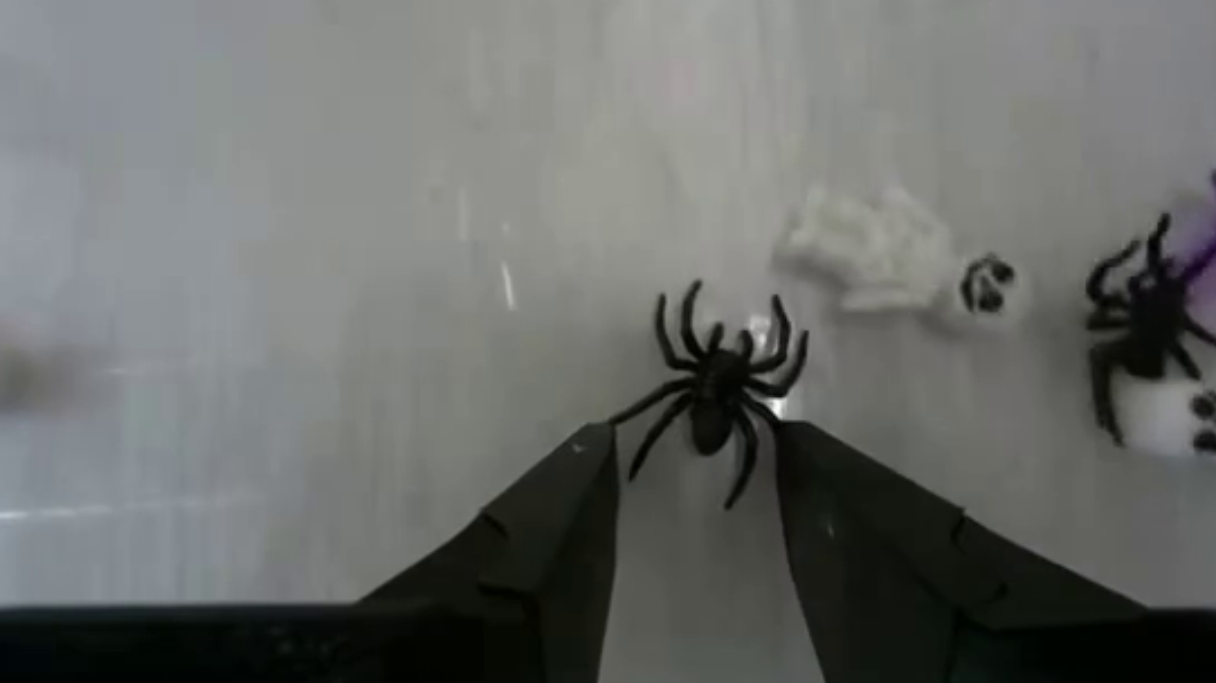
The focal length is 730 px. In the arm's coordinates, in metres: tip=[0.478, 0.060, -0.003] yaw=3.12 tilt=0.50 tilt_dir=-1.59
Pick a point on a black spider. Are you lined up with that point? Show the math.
Black spider: pixel (713, 387)
Spot straight below the gripper: (700, 455)
Error right in the image ≈ 0.003 m
Error up in the image ≈ 0.010 m
Image right, in the arm's axes = (cos(yaw), sin(yaw)) = (cos(3.12), sin(3.12)) = (-1.000, 0.022)
Image up, in the arm's axes = (-sin(yaw), cos(yaw)) = (-0.022, -1.000)
Move = error right × image right + error up × image up = 0.003 × (-1.000, 0.022) + 0.010 × (-0.022, -1.000) = (-0.003, -0.010) m
Goal = tip + move = (0.478, 0.060) + (-0.003, -0.010) = (0.475, 0.050) m
Length of the move = √((-0.003)² + (-0.010)²) = 0.010 m
Lined up (within 0.02 m)? 0.010 < 0.02, so yes
